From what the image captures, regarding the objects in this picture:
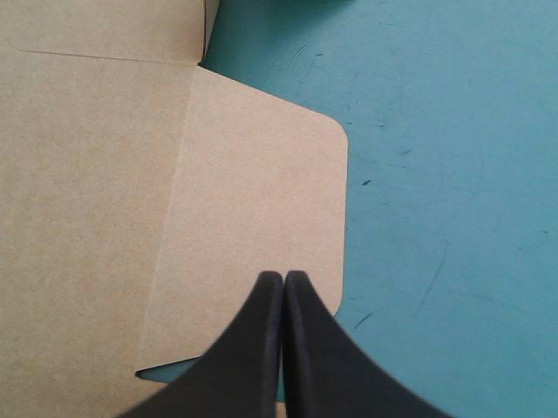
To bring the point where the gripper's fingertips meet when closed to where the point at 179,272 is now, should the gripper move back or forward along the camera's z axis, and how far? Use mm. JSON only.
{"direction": "forward", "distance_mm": 108}

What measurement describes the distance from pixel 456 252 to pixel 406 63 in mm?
131

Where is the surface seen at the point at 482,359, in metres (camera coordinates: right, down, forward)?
(0.101, 0.084, 0.215)

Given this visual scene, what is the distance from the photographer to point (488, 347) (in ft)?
0.714

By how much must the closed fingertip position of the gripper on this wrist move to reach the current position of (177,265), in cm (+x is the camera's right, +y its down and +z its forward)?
(-5.5, 0.9, 11.0)

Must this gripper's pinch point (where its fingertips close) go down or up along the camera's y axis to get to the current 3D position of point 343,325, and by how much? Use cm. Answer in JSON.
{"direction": "down", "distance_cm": 3.8}

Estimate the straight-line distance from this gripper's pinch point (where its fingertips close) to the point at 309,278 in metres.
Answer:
0.110

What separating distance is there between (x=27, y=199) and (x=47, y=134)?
0.043 metres

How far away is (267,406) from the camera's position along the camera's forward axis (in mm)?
61

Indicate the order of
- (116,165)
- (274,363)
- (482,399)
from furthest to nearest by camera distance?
(116,165)
(482,399)
(274,363)

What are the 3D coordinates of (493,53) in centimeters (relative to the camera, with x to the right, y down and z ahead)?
(14.5, -9.1, 29.2)

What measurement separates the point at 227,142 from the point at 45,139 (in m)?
0.110

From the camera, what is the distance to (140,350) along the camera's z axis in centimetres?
21.5

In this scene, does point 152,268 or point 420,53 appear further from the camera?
point 420,53

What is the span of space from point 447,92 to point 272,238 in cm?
14.9

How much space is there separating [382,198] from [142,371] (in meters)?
0.156

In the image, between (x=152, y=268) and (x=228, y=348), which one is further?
(x=152, y=268)

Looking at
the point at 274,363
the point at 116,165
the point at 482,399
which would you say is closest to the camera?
the point at 274,363

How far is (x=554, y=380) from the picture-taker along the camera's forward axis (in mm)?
212

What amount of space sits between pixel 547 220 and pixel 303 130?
0.484 ft

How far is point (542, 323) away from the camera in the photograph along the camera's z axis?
0.222 meters

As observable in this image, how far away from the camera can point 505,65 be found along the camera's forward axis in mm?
288

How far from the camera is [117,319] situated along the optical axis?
0.221m

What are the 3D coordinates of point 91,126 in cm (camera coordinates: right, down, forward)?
(-11.5, -3.8, 26.8)

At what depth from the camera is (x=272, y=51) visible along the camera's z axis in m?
0.293

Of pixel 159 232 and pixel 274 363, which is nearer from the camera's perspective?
pixel 274 363

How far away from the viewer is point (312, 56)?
0.958 ft
